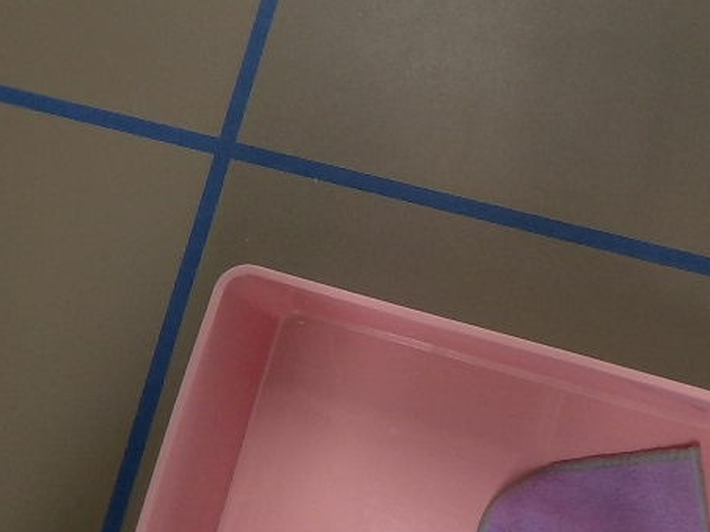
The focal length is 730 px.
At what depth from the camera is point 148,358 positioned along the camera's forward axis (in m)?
0.411

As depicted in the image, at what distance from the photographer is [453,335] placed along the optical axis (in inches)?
12.47

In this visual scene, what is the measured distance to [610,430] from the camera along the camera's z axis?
380 millimetres

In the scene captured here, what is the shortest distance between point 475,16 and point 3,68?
0.922ft

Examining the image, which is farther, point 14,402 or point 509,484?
point 14,402

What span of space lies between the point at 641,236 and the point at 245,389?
23.1 centimetres

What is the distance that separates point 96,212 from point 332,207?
0.136 metres

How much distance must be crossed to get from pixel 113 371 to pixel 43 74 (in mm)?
182

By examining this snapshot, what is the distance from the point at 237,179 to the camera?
1.385 feet

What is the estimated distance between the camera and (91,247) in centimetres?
42.4

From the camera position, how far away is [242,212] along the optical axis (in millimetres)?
419

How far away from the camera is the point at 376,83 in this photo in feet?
1.387

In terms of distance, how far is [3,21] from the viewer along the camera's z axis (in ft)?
1.473

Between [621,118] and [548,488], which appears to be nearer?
[548,488]

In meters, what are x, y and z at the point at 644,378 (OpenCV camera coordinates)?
(0.117, 0.046, 0.288)

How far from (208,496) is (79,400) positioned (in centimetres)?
10.2

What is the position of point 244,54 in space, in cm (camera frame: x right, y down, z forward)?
(-6.5, -12.4, 43.3)

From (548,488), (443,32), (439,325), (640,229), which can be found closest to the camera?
(439,325)

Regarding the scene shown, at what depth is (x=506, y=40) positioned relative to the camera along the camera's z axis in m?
0.420

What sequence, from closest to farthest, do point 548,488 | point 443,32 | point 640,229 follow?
1. point 548,488
2. point 640,229
3. point 443,32

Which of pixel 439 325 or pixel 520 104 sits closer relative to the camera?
pixel 439 325

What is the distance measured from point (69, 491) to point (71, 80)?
23.7 centimetres

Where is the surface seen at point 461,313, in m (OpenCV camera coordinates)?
(0.059, 0.026, 0.399)
